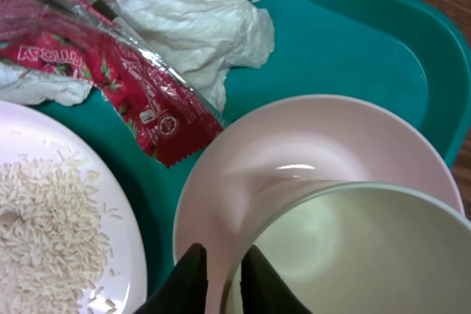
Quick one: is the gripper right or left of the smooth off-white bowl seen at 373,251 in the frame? left
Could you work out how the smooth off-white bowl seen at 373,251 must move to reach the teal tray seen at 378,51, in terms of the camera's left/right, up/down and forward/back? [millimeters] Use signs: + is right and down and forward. (+29, -97, +48)
